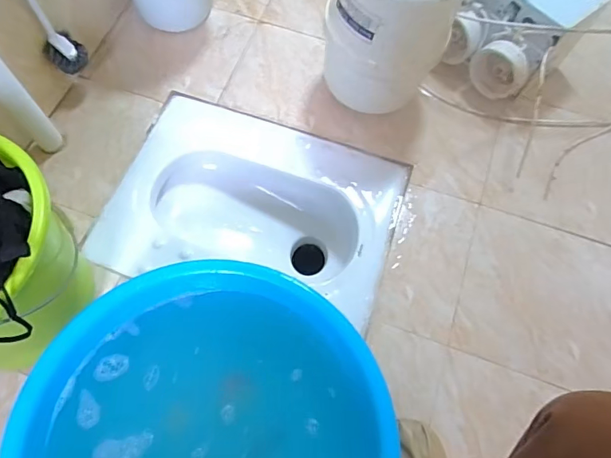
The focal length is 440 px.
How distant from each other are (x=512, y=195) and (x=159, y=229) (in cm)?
70.4

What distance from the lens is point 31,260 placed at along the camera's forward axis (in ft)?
1.672

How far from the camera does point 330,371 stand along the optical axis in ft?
2.124

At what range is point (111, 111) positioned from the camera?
0.965 metres

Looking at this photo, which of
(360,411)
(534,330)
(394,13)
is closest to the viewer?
(360,411)

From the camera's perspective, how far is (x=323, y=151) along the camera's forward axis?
942 mm

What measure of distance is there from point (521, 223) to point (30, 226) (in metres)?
0.842

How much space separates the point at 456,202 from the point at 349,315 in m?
0.319

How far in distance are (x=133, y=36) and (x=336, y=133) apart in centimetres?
55.5

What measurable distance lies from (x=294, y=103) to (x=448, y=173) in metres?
0.364

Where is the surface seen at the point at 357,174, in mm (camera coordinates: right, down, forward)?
(106, -113, 927)

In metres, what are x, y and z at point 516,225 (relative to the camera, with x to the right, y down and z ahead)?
(0.413, -0.006, 0.888)

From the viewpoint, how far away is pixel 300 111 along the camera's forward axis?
98.0 cm

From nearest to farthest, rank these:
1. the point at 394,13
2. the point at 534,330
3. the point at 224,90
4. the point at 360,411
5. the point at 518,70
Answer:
the point at 360,411 → the point at 394,13 → the point at 534,330 → the point at 518,70 → the point at 224,90

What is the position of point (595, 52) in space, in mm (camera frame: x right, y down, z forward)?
(644, -392, 1014)

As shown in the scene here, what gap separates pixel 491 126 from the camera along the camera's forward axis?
0.965 metres

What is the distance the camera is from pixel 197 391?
0.633m

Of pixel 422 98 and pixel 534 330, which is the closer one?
pixel 534 330

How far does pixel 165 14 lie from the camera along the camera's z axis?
1.009 metres

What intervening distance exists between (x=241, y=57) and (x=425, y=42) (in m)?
0.438

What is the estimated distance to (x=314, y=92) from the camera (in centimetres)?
100.3

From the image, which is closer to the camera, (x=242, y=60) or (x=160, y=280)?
(x=160, y=280)

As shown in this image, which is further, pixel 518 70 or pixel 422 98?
pixel 422 98
